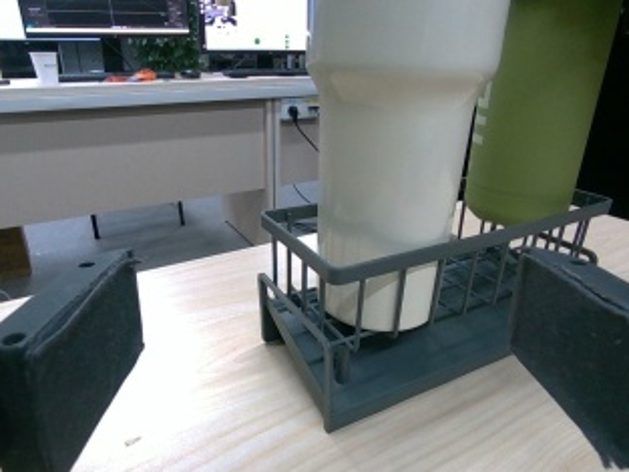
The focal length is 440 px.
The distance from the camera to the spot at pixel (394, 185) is 22.0 centimetres.
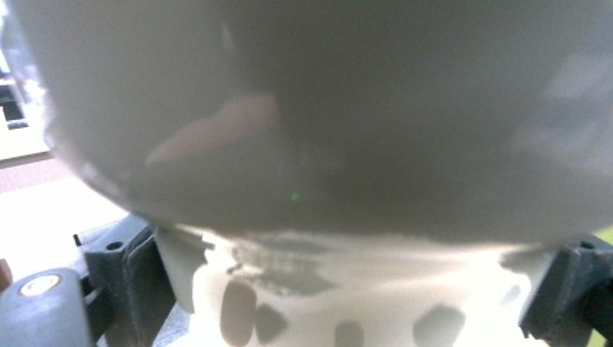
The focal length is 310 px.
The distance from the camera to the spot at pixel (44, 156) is 111.5 centimetres.
